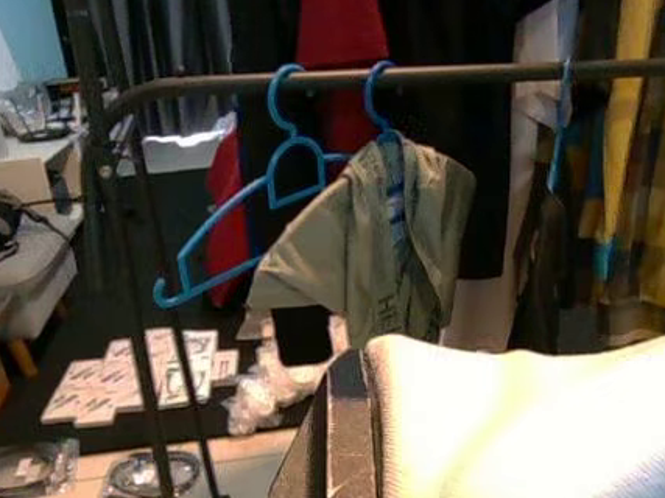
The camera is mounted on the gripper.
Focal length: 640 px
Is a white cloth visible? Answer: yes
